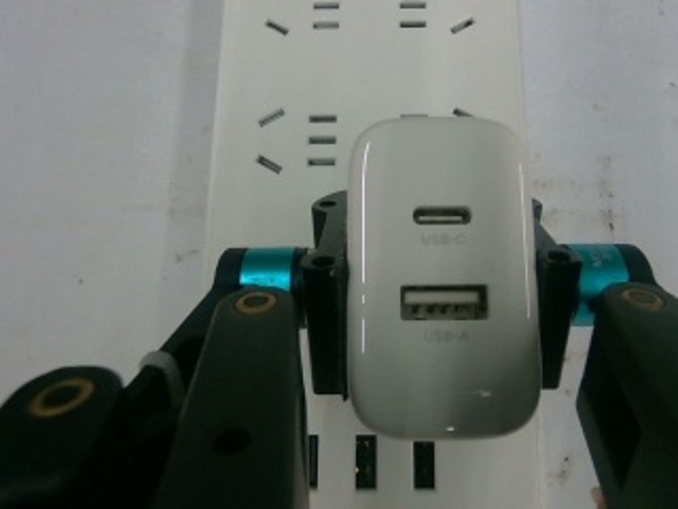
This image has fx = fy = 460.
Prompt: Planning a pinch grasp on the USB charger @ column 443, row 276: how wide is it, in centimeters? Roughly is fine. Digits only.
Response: 3

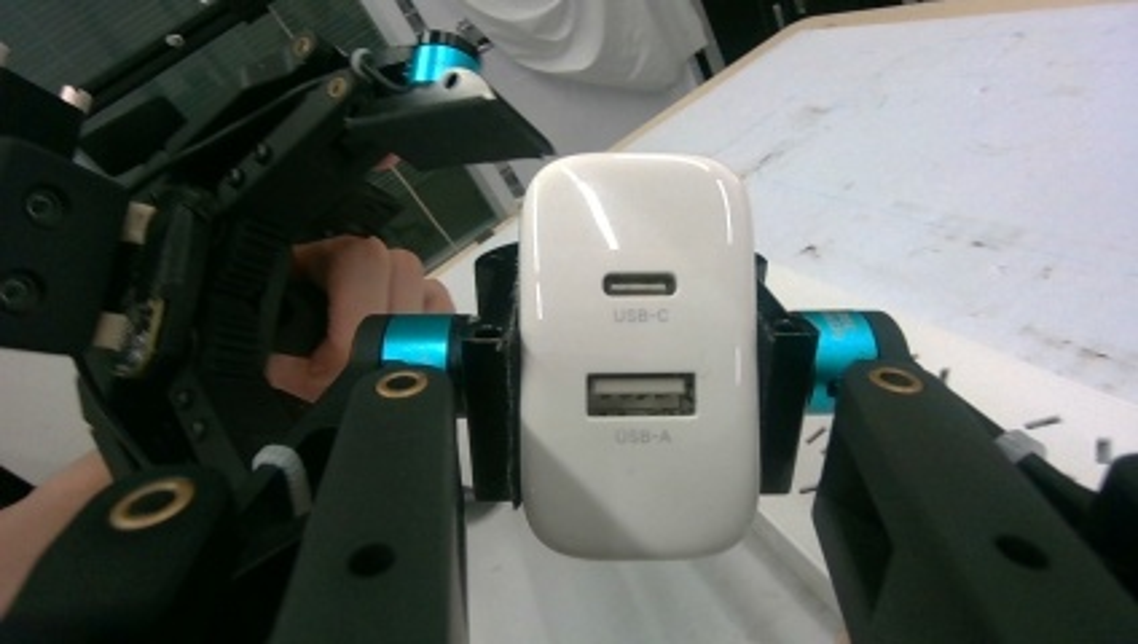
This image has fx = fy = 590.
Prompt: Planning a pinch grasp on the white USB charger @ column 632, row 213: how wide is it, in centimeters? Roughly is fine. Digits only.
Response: 3

